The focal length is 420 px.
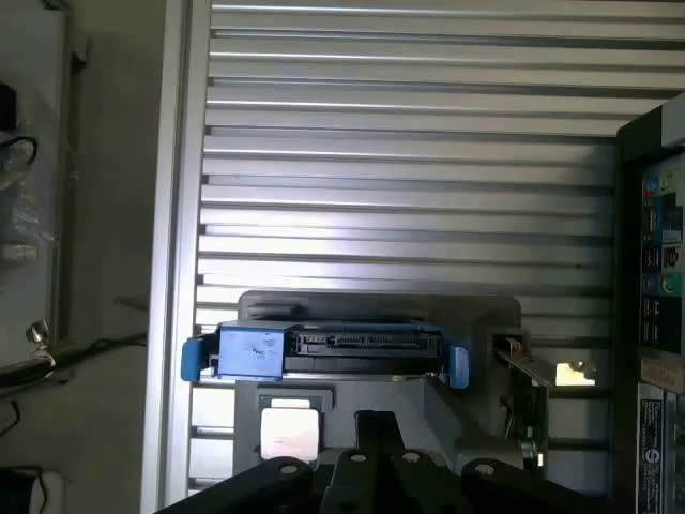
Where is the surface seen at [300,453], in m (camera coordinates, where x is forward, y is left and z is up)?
(0.307, 0.030, -0.140)

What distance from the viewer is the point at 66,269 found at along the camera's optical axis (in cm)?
116.4

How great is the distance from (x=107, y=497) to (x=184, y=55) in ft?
4.174

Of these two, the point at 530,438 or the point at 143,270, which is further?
the point at 143,270

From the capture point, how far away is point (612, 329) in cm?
32.4

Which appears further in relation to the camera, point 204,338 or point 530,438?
point 530,438

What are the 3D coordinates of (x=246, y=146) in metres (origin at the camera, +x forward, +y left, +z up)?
(0.341, 0.077, 0.094)

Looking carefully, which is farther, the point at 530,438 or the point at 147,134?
the point at 147,134

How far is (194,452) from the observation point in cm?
32.9

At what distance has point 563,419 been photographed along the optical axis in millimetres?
327

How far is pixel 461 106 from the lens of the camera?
1.113 feet

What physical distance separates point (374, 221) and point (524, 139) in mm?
139

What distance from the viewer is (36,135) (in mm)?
1067

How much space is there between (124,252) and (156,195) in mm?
966

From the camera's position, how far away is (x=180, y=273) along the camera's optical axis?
0.338 m

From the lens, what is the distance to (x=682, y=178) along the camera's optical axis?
0.903 ft

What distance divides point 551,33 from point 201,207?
12.51 inches
